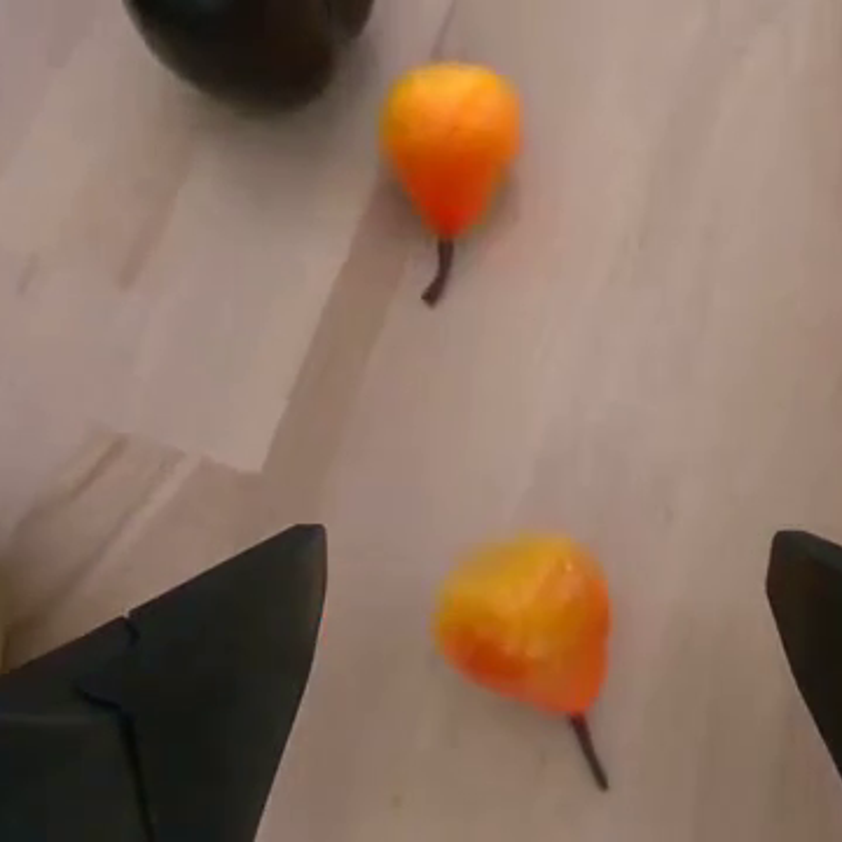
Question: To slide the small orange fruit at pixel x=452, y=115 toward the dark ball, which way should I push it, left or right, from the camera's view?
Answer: Left

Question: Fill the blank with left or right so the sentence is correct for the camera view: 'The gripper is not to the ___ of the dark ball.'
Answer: Left

